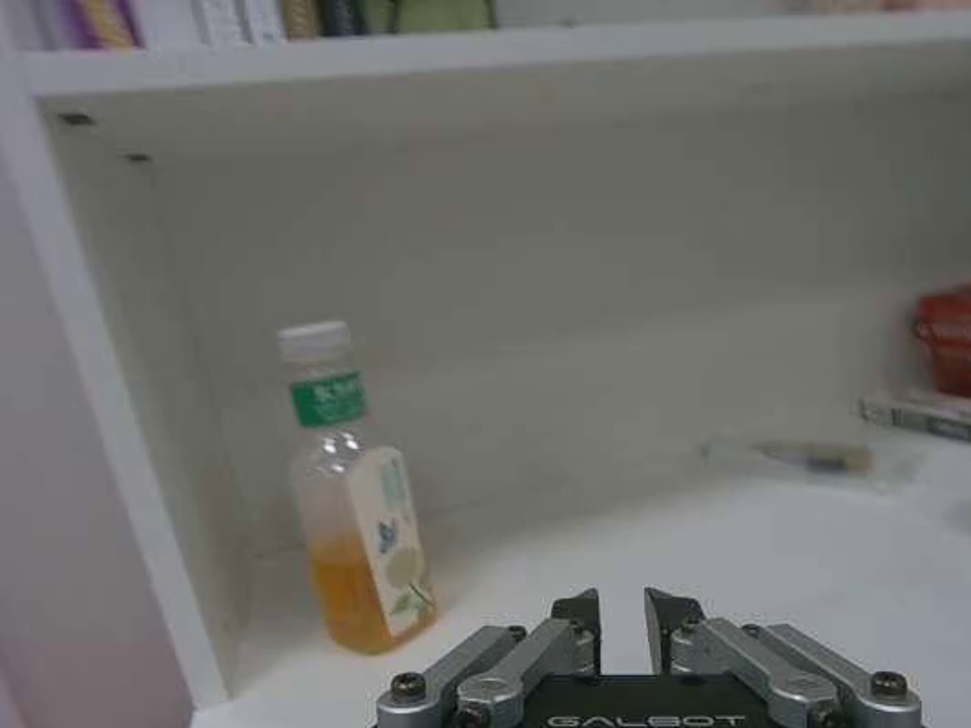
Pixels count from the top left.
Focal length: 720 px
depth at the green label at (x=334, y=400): 399 mm
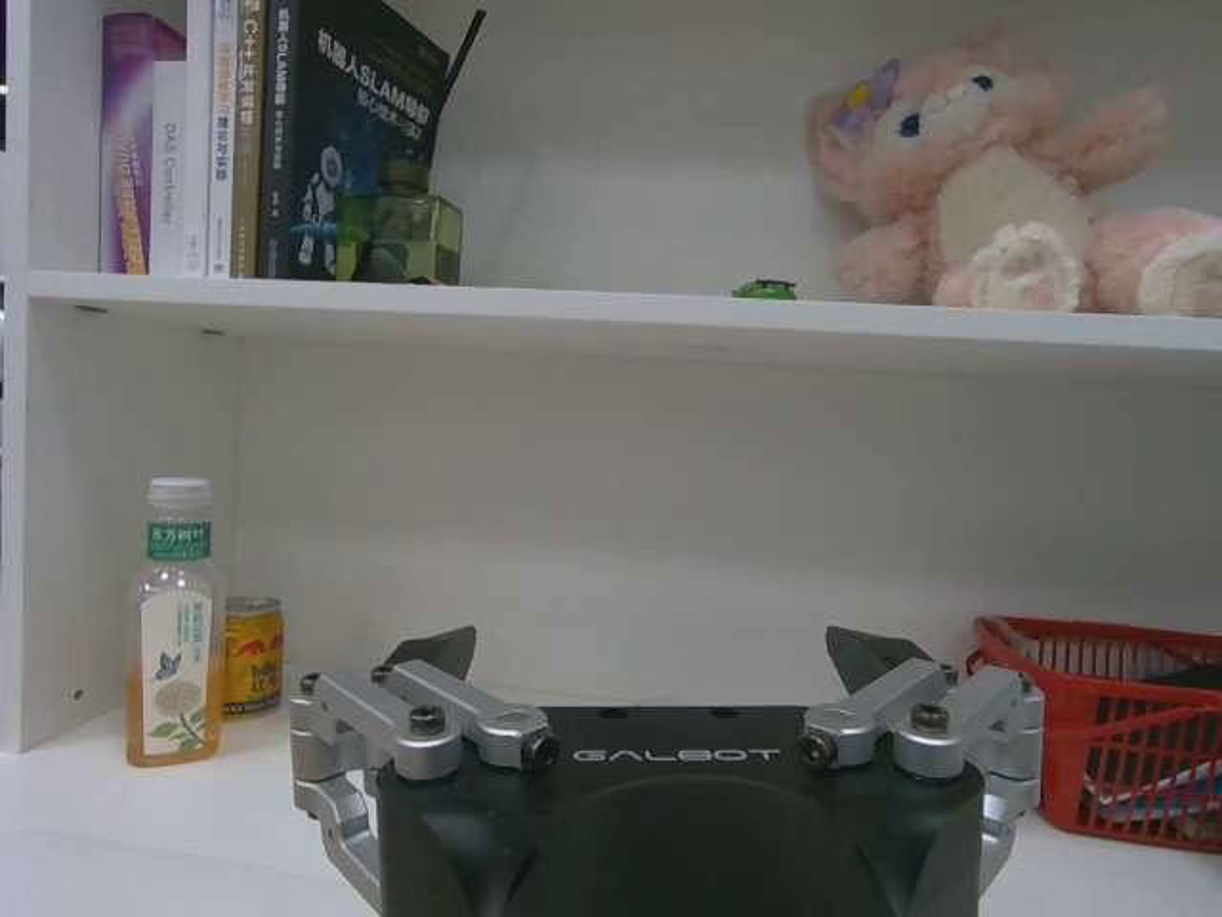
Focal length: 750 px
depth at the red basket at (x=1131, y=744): 498 mm
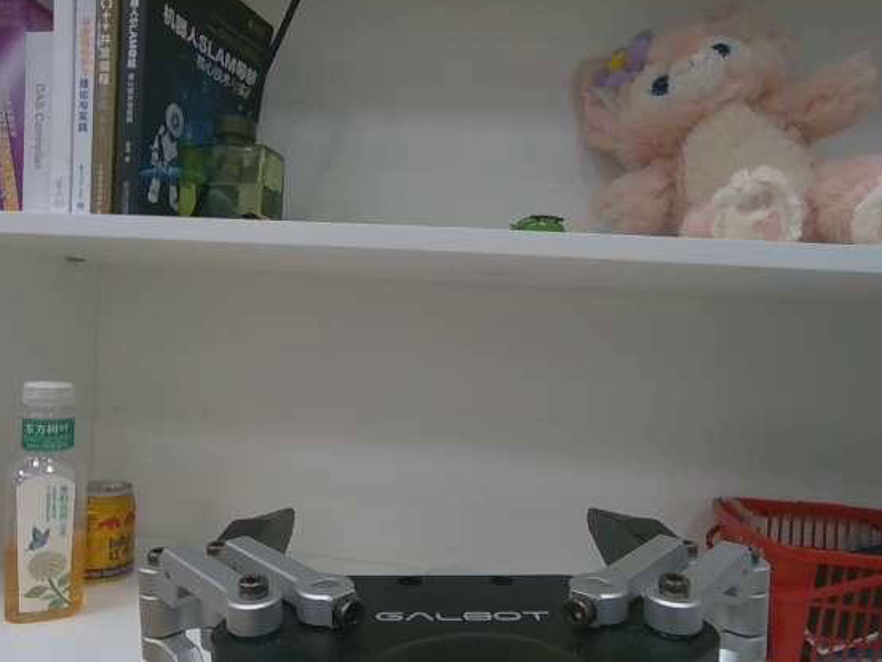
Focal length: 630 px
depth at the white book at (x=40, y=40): 559 mm
